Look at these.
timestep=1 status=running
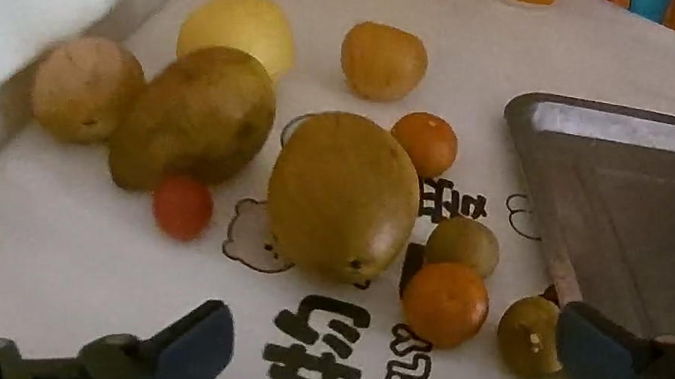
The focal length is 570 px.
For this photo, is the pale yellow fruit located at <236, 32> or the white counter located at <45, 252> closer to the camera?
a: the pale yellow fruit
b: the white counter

b

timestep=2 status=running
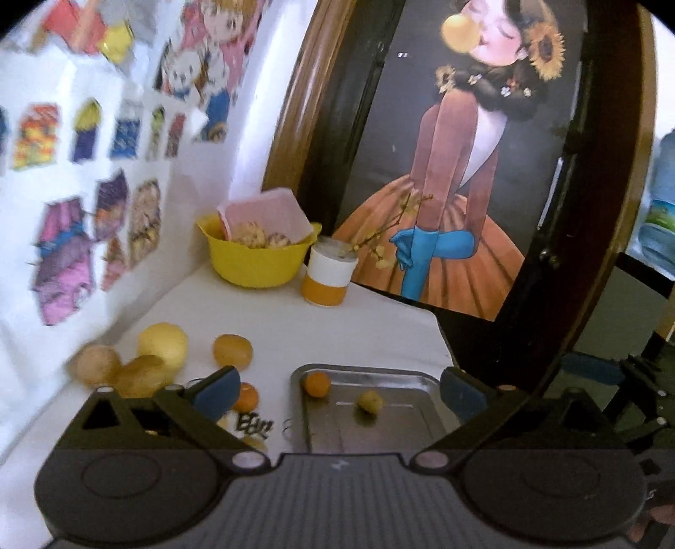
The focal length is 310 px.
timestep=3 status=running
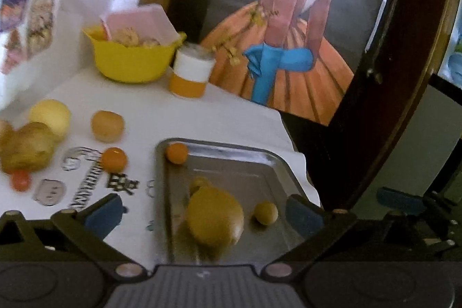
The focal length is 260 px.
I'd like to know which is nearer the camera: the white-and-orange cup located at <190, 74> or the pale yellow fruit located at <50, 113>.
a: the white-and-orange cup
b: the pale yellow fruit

b

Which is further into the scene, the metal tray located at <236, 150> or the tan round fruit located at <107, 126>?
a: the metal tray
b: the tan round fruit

a

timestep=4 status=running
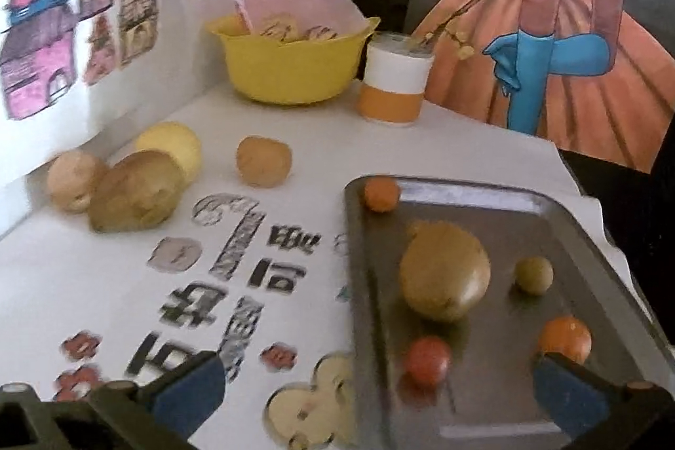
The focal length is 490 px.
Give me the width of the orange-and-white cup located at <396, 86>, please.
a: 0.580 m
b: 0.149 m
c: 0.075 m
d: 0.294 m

c

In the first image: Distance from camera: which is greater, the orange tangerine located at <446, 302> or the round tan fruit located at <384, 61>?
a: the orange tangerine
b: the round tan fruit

b

